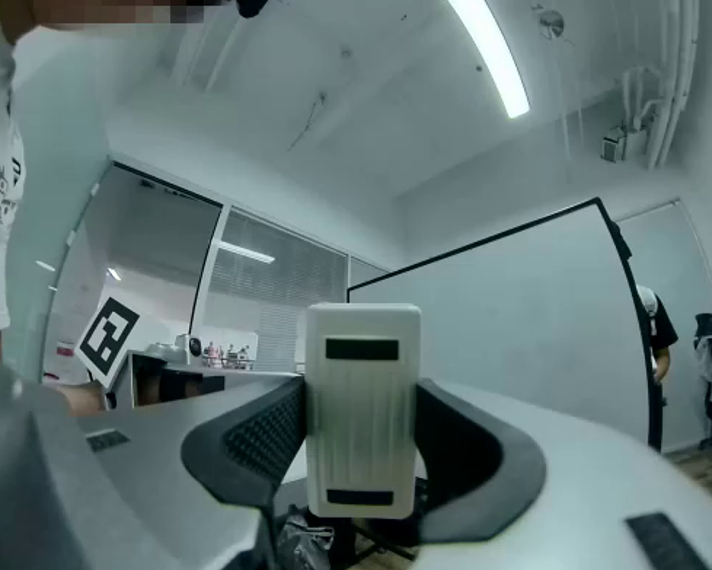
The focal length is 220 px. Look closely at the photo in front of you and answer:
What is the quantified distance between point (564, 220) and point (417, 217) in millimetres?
2811

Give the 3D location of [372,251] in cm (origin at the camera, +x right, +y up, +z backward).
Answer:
(19.8, 41.6, -269.6)

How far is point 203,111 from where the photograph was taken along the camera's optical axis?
1.442m

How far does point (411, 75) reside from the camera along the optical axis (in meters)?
1.582

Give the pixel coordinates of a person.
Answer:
(657, 328)

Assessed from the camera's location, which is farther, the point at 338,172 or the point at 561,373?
the point at 338,172

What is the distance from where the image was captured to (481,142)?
227.2 centimetres

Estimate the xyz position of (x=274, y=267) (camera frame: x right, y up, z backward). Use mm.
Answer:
(-657, 137, -1715)

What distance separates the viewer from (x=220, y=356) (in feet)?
4.237

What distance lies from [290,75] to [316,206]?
1363mm

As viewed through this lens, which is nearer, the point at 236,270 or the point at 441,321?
the point at 441,321

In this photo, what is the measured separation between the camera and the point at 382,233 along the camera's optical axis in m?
2.941

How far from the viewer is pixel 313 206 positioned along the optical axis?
7.183 ft

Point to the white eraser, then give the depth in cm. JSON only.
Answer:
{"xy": [363, 407], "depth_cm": 9.1}

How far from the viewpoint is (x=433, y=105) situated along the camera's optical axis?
1897mm

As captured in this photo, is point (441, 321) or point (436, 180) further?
point (436, 180)

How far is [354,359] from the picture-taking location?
0.095 metres

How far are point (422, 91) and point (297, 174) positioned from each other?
158.4cm

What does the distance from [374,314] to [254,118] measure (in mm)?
2621
